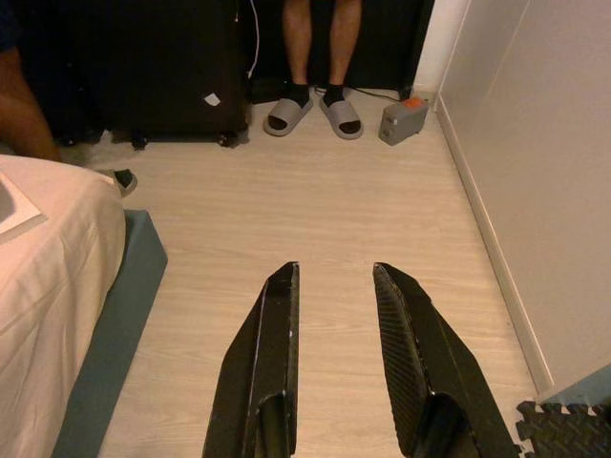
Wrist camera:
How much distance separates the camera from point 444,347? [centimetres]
About 7.6 cm
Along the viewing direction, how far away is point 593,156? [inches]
About 28.0 in
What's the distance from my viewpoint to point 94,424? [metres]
About 0.738 m
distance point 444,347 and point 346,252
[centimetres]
About 101.2 cm
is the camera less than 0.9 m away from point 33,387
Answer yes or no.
Yes
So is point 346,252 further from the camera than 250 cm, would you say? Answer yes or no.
No
